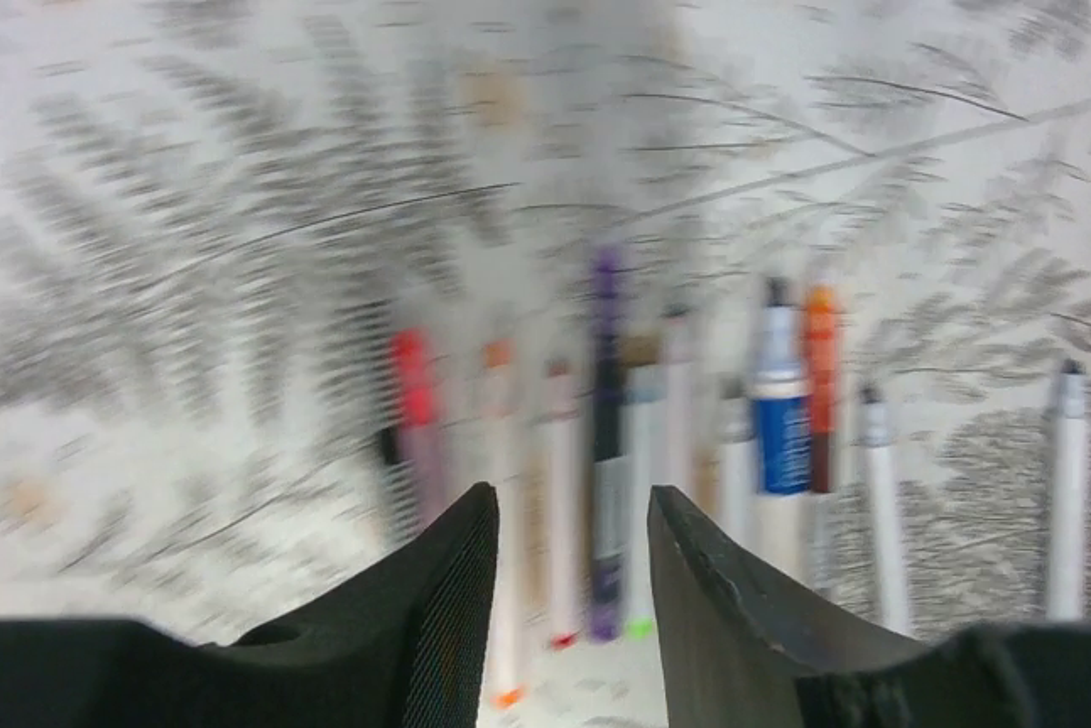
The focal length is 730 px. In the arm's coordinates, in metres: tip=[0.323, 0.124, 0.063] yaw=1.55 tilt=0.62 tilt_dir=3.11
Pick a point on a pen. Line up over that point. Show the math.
Pen: pixel (1069, 421)
Going straight down, the gripper lands at: (574, 425)
Offset right in the picture ~ 0.142 m
Offset up in the picture ~ 0.000 m
Picture right, in the arm's axes = (cos(yaw), sin(yaw)) = (cos(1.55), sin(1.55)) = (0.021, 1.000)
Picture up, in the arm's axes = (-sin(yaw), cos(yaw)) = (-1.000, 0.021)
Move = offset right * picture right + offset up * picture up = 0.142 * (0.021, 1.000) + 0.000 * (-1.000, 0.021) = (0.003, 0.142) m
New position = tip + move = (0.323, 0.124) + (0.003, 0.142) = (0.326, 0.266) m
Length of the move = sqrt(0.003**2 + 0.142**2) = 0.142 m
Already lined up (within 0.02 m)? 0.142 >= 0.02, so no
